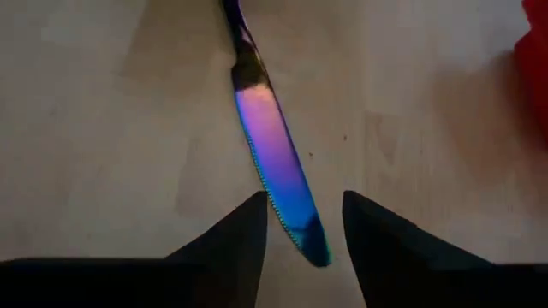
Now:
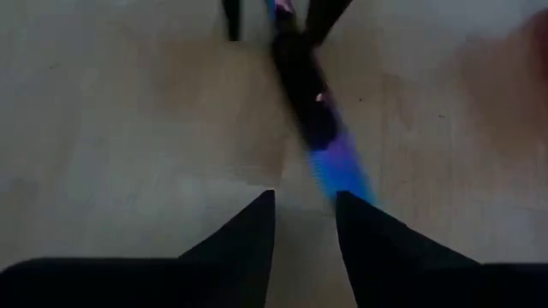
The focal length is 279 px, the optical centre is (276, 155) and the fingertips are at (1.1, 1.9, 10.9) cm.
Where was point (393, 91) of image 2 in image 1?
[374, 126]
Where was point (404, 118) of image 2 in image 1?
[386, 152]
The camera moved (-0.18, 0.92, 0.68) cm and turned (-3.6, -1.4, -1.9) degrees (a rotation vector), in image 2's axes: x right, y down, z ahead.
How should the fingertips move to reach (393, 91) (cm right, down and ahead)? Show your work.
Match in image 1: (374, 126)
Lens distortion: small
Corrected for the turn = (374, 126) rotated by (3.6, 1.4, 1.9) degrees = (384, 111)
Disparity in y = 111 - 91 = 20 px
Pixels from centre = 111 - 155 = -44 px
Depth = (focal length × move down - pixels from centre × move ahead) / disparity = (279 × 0.92 - (-44) × 0.68) / 20 = (256.68 - (-29.92)) / 20 = 286.6 / 20 = 14.3 cm
Right of the camera = (x - centre x) × depth / focal length = (393 - 276) × 14.3 / 279 = 6.0 cm
Down from the camera = (y - centre y) × depth / focal length = (91 - 155) × 14.3 / 279 = -3.3 cm
From the fingertips = (right, down, depth) - fingertips = (6.0, -3.3, 14.3) - (1.1, 1.9, 10.9) = (4.9, -5.2, 3.4) cm
Would the fingertips close on that exact spot? no
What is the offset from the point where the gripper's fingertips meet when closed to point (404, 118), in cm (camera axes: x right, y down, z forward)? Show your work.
Match in image 1: (386, 152)
Lens distortion: small
Corrected for the turn = (386, 152) rotated by (3.6, 1.4, 1.9) degrees = (395, 138)
Disparity in y = 138 - 118 = 20 px
Pixels from centre = 138 - 155 = -17 px
Depth = (focal length × move down - pixels from centre × move ahead) / disparity = (279 × 0.92 - (-17) × 0.68) / 20 = (256.68 - (-11.56)) / 20 = 268.24 / 20 = 13.4 cm
Right of the camera = (x - centre x) × depth / focal length = (404 - 276) × 13.4 / 279 = 6.1 cm
Down from the camera = (y - centre y) × depth / focal length = (118 - 155) × 13.4 / 279 = -1.8 cm
From the fingertips = (right, down, depth) - fingertips = (6.1, -1.8, 13.4) - (1.1, 1.9, 10.9) = (5.0, -3.7, 2.5) cm
Would the fingertips close on that exact spot? no
